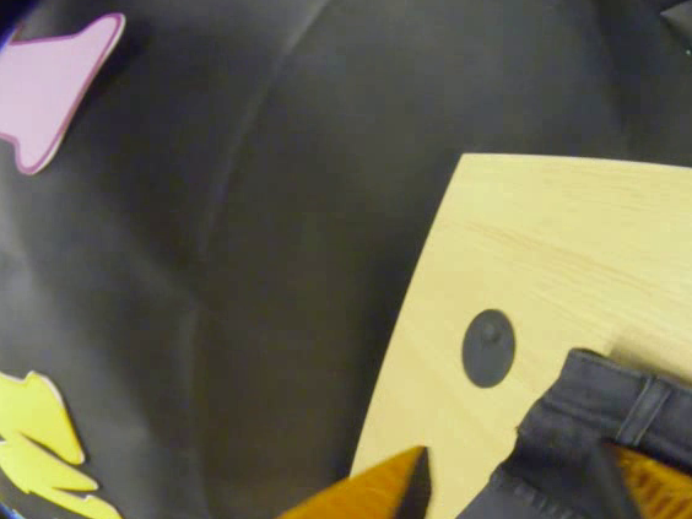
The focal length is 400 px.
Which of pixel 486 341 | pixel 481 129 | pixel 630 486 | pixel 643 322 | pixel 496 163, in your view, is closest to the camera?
pixel 630 486

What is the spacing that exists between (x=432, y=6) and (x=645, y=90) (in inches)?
12.53

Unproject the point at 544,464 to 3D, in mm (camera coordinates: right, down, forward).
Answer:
(75, 99, 128)

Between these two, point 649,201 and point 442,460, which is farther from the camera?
point 442,460

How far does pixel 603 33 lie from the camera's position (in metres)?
0.31

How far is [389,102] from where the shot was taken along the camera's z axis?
34.3 cm

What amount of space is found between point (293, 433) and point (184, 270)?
237mm

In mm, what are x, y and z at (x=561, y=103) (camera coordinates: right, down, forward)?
(210, -197, 344)

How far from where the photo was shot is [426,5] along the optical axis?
0.31m

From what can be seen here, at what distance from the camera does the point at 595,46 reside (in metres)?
0.31

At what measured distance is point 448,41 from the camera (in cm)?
32.2

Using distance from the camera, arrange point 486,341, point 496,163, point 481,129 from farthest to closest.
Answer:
point 481,129
point 496,163
point 486,341

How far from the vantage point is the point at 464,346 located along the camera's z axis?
10.11 inches

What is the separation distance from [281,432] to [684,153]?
2.463ft

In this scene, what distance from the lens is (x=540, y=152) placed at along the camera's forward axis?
0.36m

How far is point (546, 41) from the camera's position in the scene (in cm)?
31.9

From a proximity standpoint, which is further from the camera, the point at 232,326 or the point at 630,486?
the point at 232,326

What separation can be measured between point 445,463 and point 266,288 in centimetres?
23.3

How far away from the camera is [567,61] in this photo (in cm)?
32.5

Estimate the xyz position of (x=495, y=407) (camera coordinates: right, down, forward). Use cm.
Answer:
(8.5, 10.2, 20.9)

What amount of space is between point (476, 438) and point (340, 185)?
26.4 centimetres

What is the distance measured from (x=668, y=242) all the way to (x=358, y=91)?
29.8 centimetres

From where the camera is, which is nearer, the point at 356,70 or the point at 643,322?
the point at 643,322
